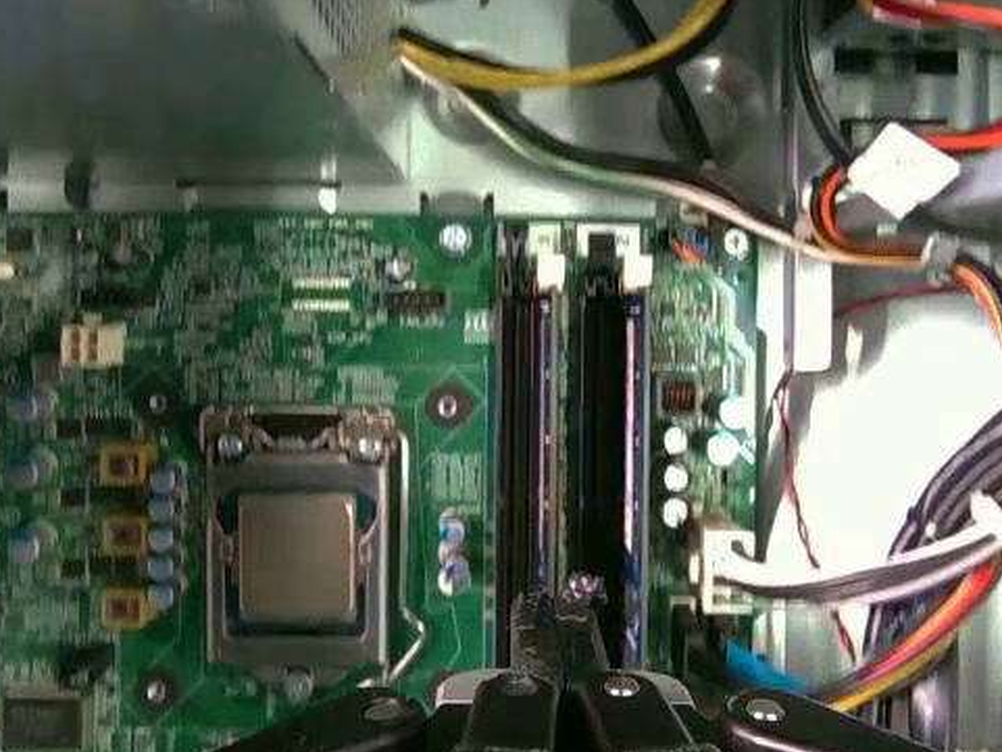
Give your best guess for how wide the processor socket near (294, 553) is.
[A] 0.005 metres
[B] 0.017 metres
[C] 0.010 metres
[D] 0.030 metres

[D] 0.030 metres

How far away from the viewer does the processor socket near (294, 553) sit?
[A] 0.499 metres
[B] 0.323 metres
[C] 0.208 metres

[C] 0.208 metres

